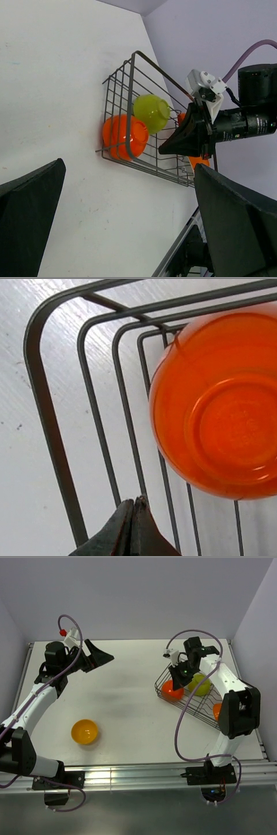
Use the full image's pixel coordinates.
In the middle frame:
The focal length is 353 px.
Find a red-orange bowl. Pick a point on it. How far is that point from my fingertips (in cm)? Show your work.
Where the fingertips would meet: at (134, 509), depth ≈ 14.9 cm
Red-orange bowl: at (247, 400), depth ≈ 15.7 cm
Ahead = object depth − fingertip depth = 15.7 − 14.9 = 0.8 cm
Right of the fingertips ≈ 5.0 cm
Down from the fingertips ≈ -4.7 cm
Total distance = √(ahead² + right² + down²) = √(0.8² + 5.0² + (-4.7)²) = 6.9 cm
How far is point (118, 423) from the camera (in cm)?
26.2
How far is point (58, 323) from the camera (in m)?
0.245
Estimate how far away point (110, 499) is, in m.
0.290
